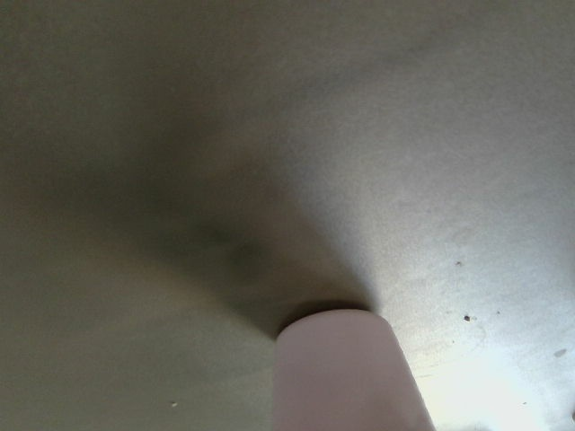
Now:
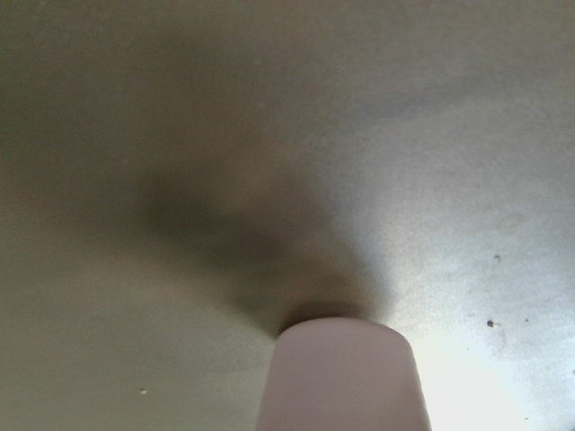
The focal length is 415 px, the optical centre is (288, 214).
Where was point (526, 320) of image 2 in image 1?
[498, 312]
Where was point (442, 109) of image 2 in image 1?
[389, 162]
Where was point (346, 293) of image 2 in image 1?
[339, 302]
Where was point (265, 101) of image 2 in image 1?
[257, 169]
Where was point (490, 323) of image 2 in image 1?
[467, 318]
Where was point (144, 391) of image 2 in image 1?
[174, 404]
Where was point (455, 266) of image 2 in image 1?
[425, 273]
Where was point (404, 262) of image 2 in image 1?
[383, 274]
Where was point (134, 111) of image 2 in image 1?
[163, 185]
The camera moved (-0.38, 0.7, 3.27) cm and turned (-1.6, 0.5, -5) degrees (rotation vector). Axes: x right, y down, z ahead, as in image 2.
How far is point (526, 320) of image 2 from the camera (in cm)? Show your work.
Match in image 1: (498, 312)
Lens distortion: small
With the camera's turn undone = (498, 312) rotated by (1.6, -0.5, 5) degrees = (483, 317)
Parallax in x = 483 - 526 = -43 px
Pixels from centre = 483 - 288 = 195 px
Depth = (focal length × move right - pixels from centre × move ahead) / parallax = (415 × (-0.38) - 195 × 3.27) / (-43) = (-157.7 - 637.65) / (-43) = -795.35 / (-43) = 18.5 cm
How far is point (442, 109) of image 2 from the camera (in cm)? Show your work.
Match in image 1: (389, 162)
Lens distortion: small
With the camera's turn undone = (389, 162) rotated by (1.6, -0.5, 5) degrees = (390, 159)
Parallax in x = 390 - 442 = -52 px
Pixels from centre = 390 - 288 = 102 px
Depth = (focal length × move right - pixels from centre × move ahead) / parallax = (415 × (-0.38) - 102 × 3.27) / (-52) = (-157.7 - 333.54) / (-52) = -491.24 / (-52) = 9.4 cm
